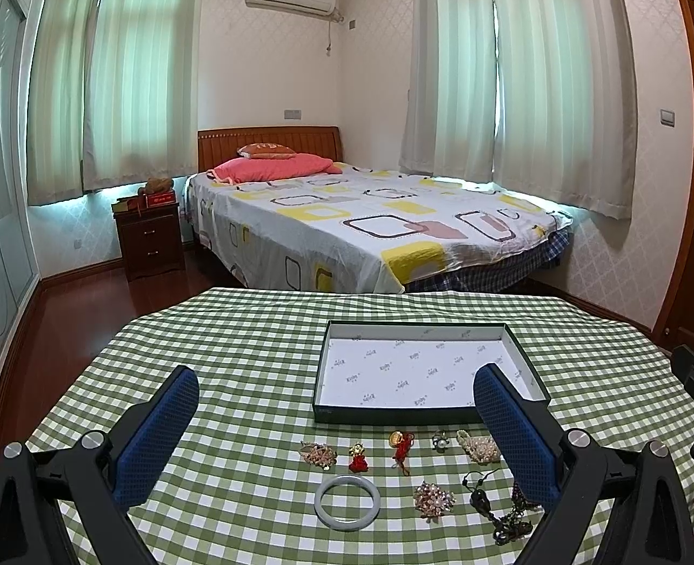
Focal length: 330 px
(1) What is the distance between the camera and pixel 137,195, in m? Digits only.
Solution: 1.889
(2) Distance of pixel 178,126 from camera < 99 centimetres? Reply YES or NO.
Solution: NO.
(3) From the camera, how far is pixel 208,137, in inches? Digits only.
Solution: 88.0
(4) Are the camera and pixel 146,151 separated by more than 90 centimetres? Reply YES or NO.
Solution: YES.
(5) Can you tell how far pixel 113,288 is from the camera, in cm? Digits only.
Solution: 183.7
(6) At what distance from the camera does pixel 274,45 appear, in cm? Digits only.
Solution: 230.6
